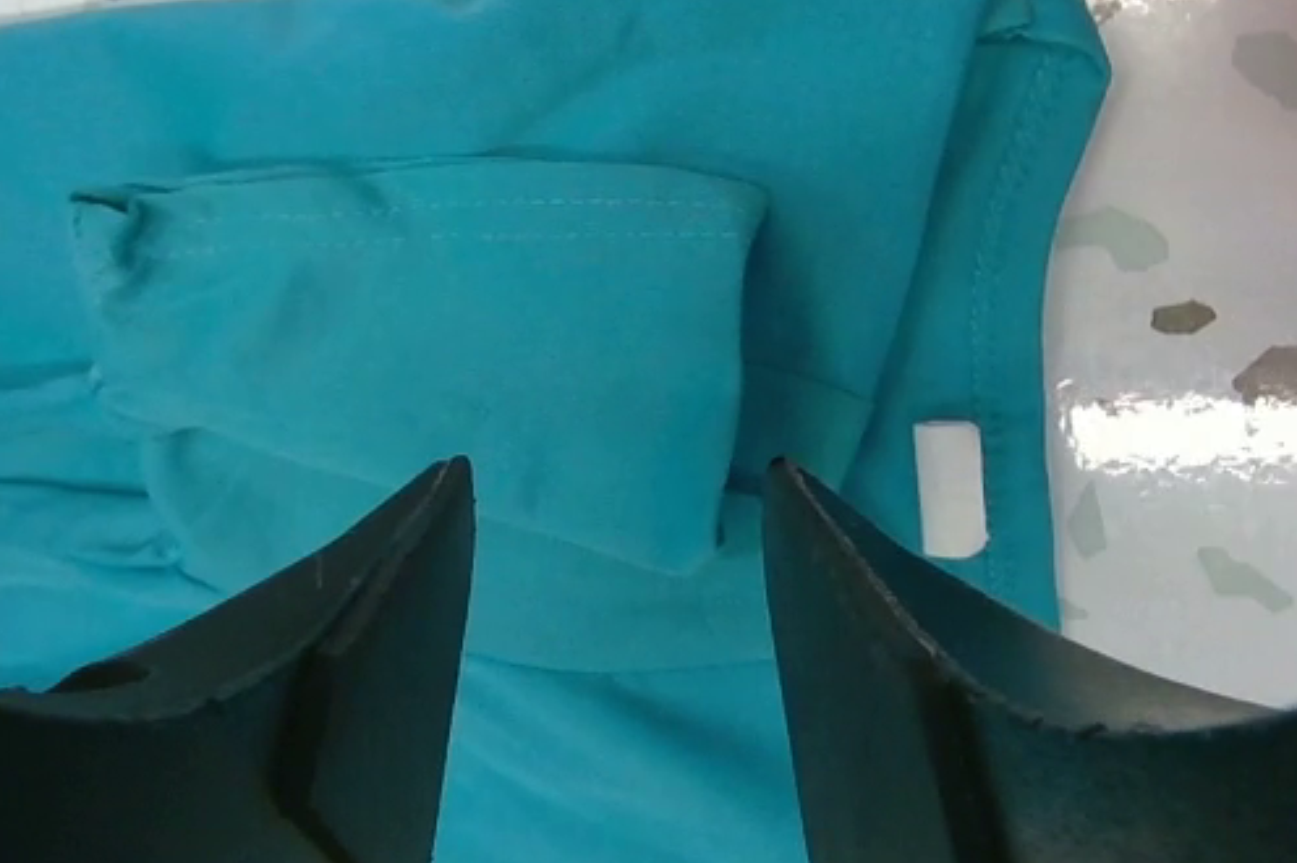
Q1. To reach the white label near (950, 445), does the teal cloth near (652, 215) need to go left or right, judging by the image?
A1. right

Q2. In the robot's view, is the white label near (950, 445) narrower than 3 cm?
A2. yes

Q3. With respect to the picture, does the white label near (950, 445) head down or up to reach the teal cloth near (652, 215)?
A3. up

